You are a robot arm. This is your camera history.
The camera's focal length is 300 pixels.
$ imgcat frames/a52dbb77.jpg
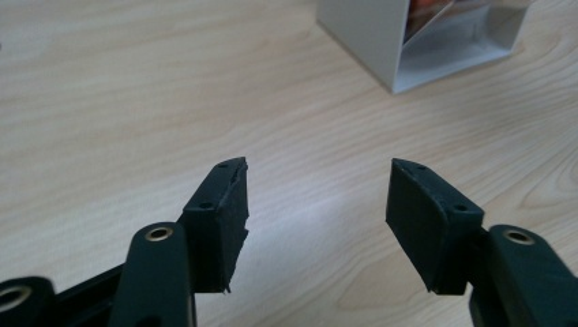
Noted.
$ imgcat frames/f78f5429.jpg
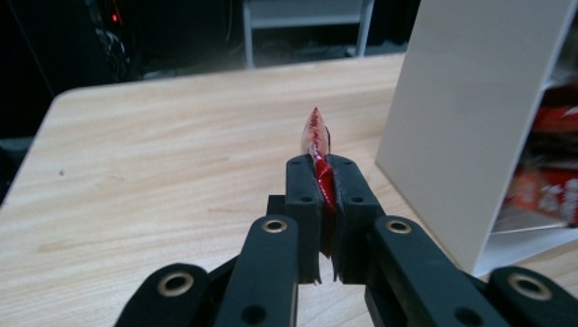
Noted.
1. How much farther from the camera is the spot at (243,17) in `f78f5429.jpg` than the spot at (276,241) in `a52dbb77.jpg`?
142.7 cm.
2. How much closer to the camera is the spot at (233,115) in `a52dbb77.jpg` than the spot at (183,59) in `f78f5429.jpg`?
142.5 cm.
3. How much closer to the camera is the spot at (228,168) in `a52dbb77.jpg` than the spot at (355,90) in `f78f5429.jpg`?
29.3 cm.
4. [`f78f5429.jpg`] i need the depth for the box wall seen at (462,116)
17.7 cm.
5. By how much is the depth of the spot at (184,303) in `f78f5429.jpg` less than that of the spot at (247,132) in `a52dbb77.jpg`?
15.4 cm.
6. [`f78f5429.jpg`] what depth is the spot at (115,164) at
27.1 cm.
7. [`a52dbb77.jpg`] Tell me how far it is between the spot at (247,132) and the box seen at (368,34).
12.6 cm.
